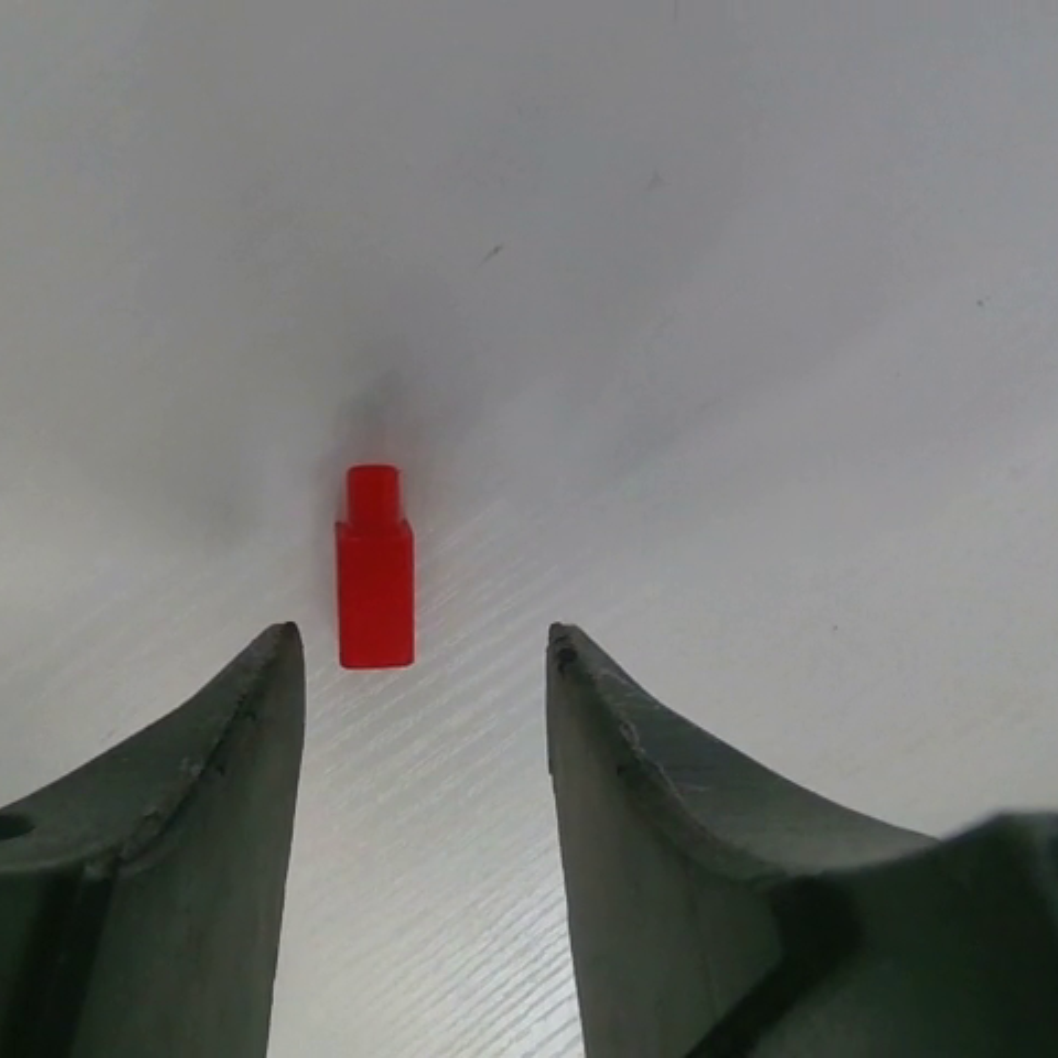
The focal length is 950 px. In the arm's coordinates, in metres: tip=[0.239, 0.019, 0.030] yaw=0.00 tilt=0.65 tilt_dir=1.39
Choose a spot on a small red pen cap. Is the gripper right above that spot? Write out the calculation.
Small red pen cap: at (373, 530)
Spot straight below the gripper: (415, 620)
Error right in the image ≈ -0.006 m
Error up in the image ≈ 0.015 m
Image right, in the arm's axes = (cos(yaw), sin(yaw)) = (cos(0.00), sin(0.00)) = (1.000, 0.000)
Image up, in the arm's axes = (-sin(yaw), cos(yaw)) = (0.000, 1.000)
Move = error right × image right + error up × image up = -0.006 × (1.000, 0.000) + 0.015 × (0.000, 1.000) = (-0.006, 0.015) m
Target = tip + move = (0.239, 0.019) + (-0.006, 0.015) = (0.233, 0.034) m
Distance to move = √((-0.006)² + 0.015²) = 0.016 m
Lined up (within 0.02 m)? 0.016 < 0.02, so yes
